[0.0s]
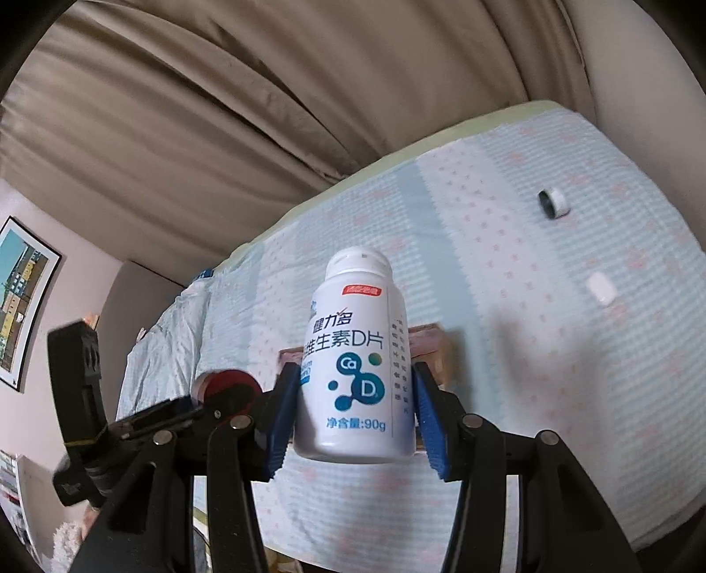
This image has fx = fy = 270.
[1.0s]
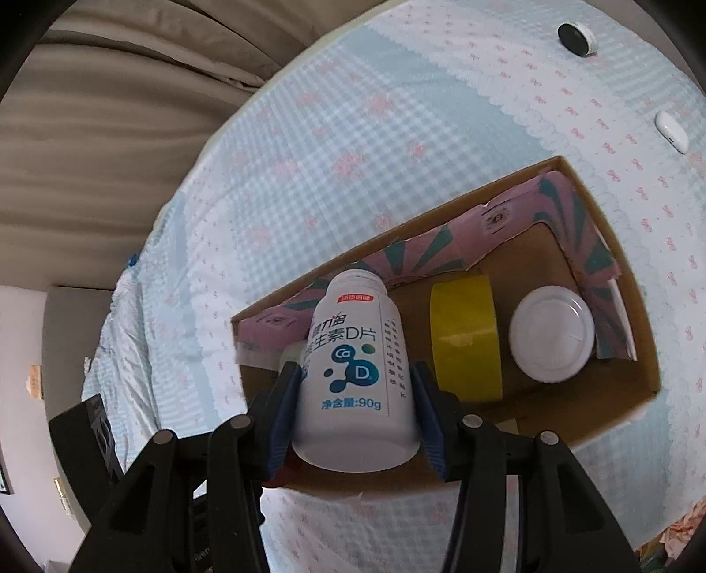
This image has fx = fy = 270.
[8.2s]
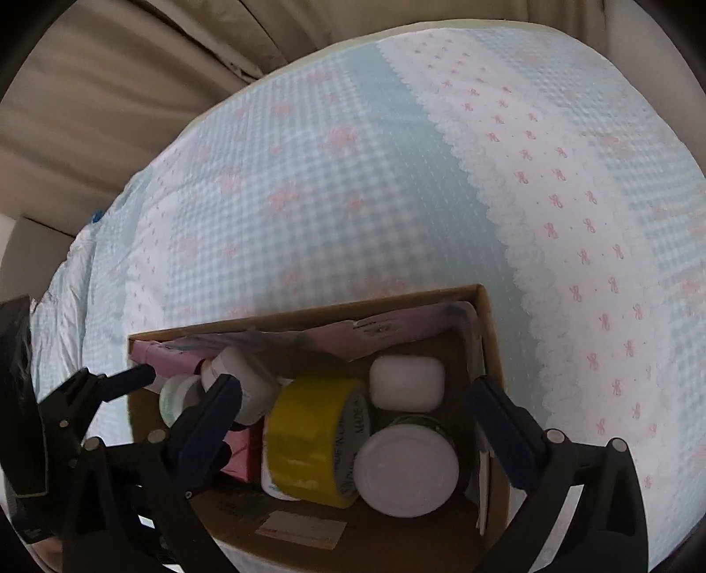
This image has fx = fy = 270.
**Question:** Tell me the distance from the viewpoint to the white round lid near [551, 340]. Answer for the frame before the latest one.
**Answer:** It's about 14.6 cm away.

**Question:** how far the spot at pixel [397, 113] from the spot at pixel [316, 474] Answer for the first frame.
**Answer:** Best guess: 89.7 cm.

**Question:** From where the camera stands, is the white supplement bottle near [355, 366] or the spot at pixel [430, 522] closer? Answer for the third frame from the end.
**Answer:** Pretty sure it's the white supplement bottle near [355, 366].

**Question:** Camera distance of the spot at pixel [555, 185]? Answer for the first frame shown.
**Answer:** Maybe 38.5 cm.

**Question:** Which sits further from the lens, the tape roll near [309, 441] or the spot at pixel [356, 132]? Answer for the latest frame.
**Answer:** It would be the spot at pixel [356, 132].

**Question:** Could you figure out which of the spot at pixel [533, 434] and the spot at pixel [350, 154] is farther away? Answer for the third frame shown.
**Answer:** The farther one is the spot at pixel [350, 154].

